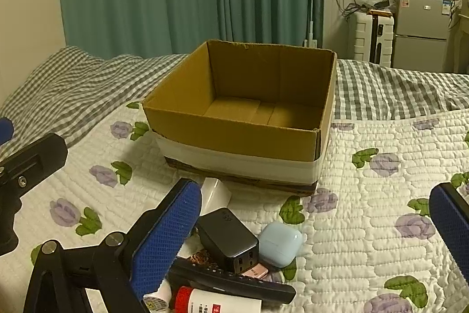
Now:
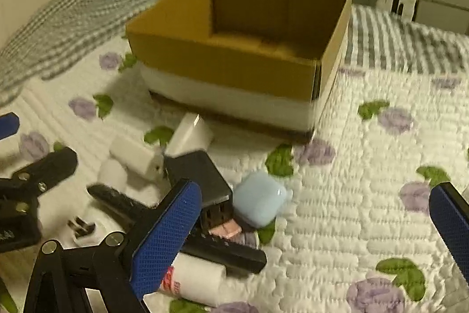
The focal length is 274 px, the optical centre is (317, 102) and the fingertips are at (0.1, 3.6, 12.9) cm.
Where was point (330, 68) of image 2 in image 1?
[325, 129]
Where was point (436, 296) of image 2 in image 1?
[437, 301]
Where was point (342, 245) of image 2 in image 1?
[354, 272]
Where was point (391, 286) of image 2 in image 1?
[398, 299]
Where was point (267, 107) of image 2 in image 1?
[274, 168]
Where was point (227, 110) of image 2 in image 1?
[239, 172]
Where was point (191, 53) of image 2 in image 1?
[202, 126]
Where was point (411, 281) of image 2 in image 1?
[414, 293]
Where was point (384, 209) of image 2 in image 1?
[384, 239]
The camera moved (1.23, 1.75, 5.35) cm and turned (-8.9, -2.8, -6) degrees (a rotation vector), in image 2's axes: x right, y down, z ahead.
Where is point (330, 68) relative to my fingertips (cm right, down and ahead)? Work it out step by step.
Same point in image 1: (325, 129)
Lens distortion: small
With the camera's turn undone = (325, 129) rotated by (8.9, 2.8, 6) degrees = (338, 88)
Shift in y = 88 - 68 = 20 px
Pixels from centre = 88 - 102 = -14 px
Depth = (focal length * move down - pixels from centre * move ahead) / shift = (274 * 1.75 - (-14) * 5.35) / 20 = (479.5 - (-74.9)) / 20 = 554.4 / 20 = 27.7 cm
Right of the camera = (x - centre x) * depth / focal length = (330 - 317) * 27.7 / 274 = 1.3 cm
Down from the camera = (y - centre y) * depth / focal length = (68 - 102) * 27.7 / 274 = -3.4 cm
Offset = (right, down, depth) - fingertips = (1.3, -3.4, 27.7) - (0.1, 3.6, 12.9) = (1.2, -7.0, 14.8) cm
Between the fingers? no
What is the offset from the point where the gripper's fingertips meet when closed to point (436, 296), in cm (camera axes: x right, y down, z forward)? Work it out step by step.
Same point in image 1: (437, 301)
Lens distortion: too large to triangulate
Estimated depth ~ 16.4 cm
Right of the camera ~ 9.6 cm
Down from the camera ~ 15.6 cm
Offset = (right, down, depth) - fingertips = (9.6, 15.6, 16.4) - (0.1, 3.6, 12.9) = (9.5, 12.0, 3.5) cm
Between the fingers? no
